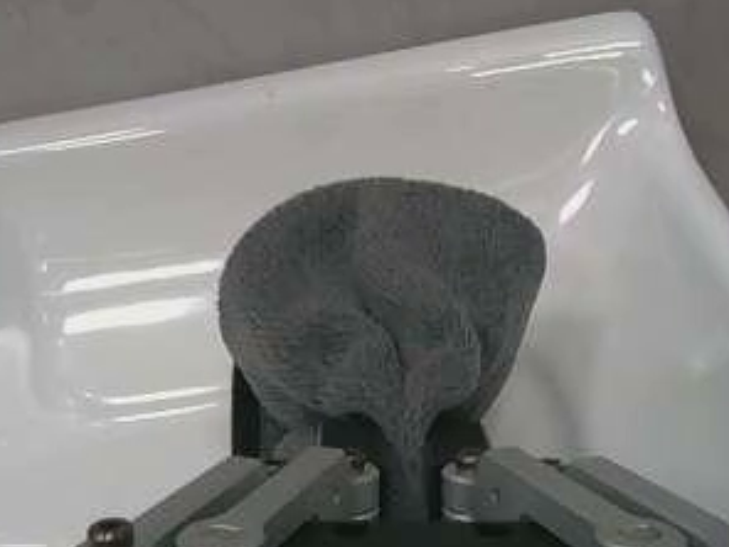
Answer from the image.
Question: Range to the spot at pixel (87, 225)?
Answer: 0.306 m

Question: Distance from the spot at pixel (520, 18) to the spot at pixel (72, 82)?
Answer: 0.146 m

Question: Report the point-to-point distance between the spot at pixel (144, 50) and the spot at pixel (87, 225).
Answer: 0.059 m

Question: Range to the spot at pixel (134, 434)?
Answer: 0.281 m

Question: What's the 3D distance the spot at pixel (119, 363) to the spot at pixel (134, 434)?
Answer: 0.026 m

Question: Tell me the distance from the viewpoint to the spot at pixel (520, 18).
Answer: 0.305 m

